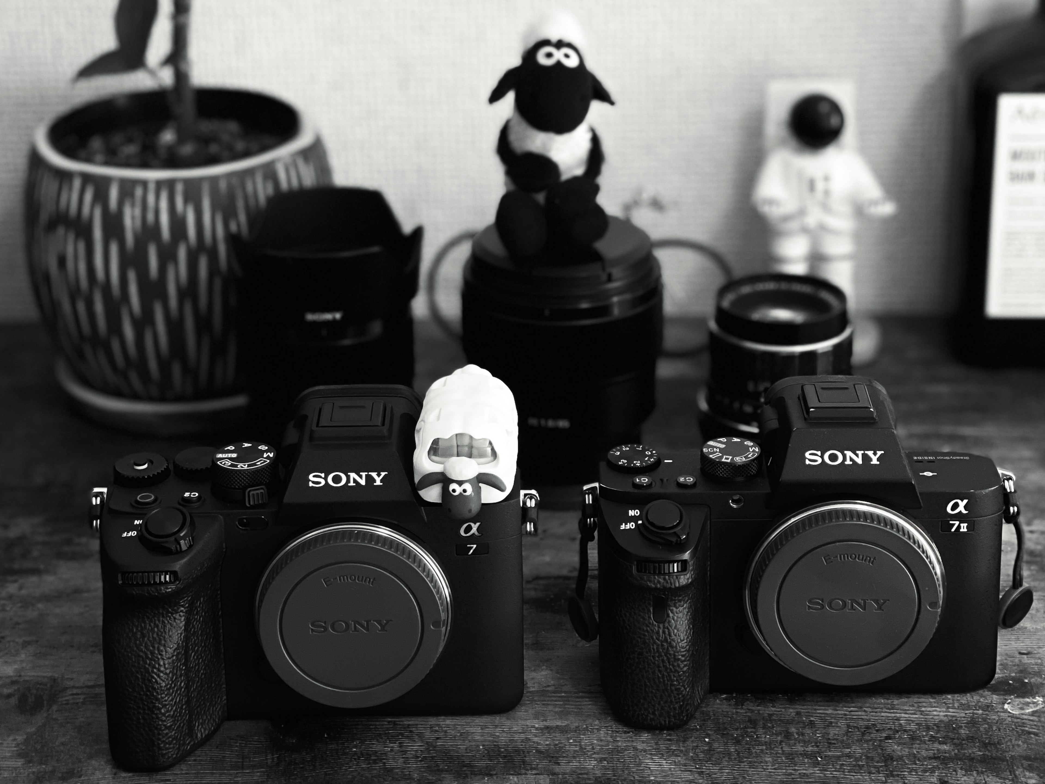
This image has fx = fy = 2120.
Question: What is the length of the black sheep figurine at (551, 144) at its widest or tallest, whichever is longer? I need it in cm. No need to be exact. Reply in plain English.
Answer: The length of the black sheep figurine at (551, 144) is about 9 centimetres.

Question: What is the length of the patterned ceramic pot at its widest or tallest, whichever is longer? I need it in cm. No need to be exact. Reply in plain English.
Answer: The length of the patterned ceramic pot is about 14 centimetres.

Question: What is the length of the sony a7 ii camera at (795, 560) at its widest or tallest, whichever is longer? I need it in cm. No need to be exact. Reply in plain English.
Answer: The length of the sony a7 ii camera at (795, 560) is about 14 centimetres.

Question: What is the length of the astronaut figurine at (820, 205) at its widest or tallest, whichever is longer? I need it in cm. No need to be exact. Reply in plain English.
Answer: The length of the astronaut figurine at (820, 205) is about 11 centimetres.

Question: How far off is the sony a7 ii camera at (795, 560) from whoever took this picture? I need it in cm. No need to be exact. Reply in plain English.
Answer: The sony a7 ii camera at (795, 560) lies at roughly 66 centimetres from the camera.

